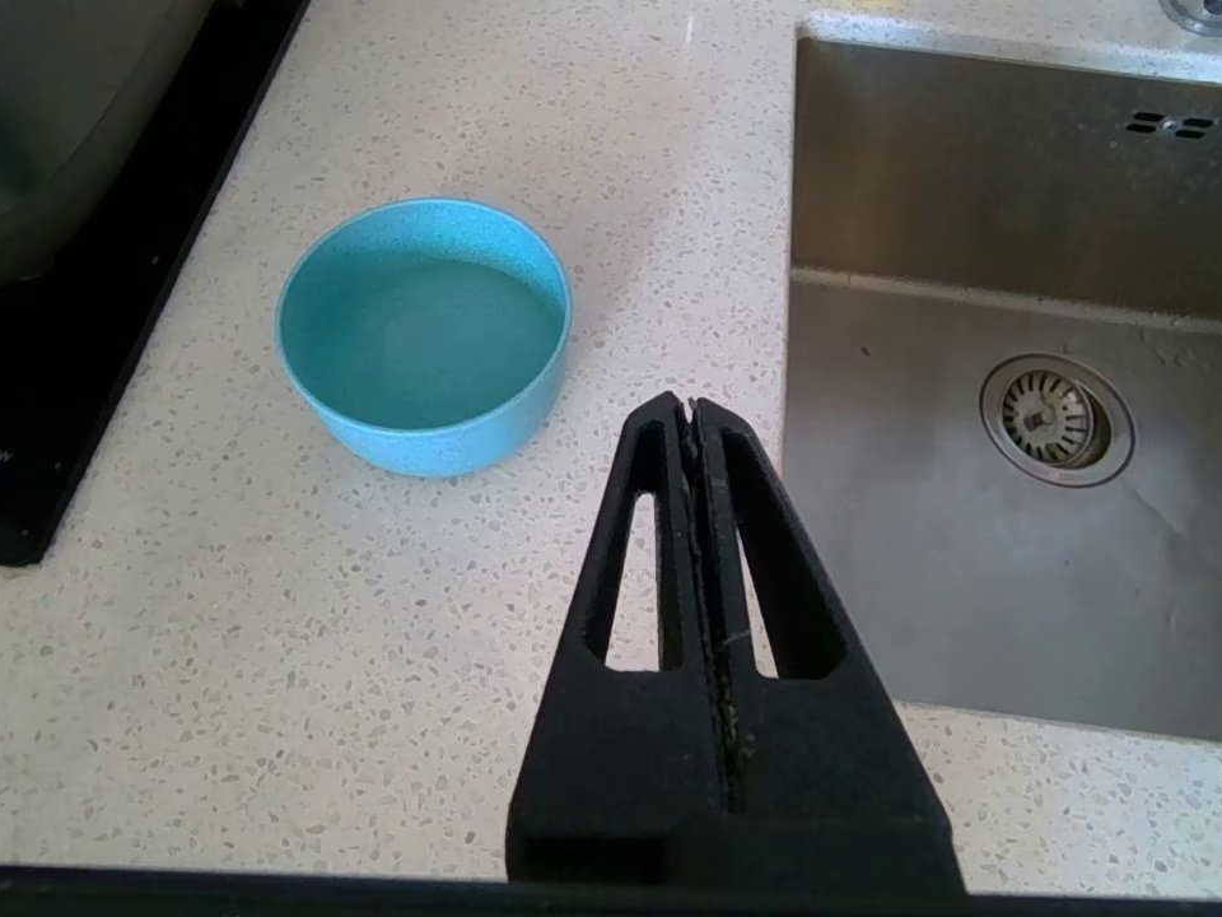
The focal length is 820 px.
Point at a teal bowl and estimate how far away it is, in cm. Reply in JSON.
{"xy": [428, 301], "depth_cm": 38.5}
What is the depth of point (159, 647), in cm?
32.7
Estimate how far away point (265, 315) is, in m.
0.396
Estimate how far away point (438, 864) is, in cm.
29.2
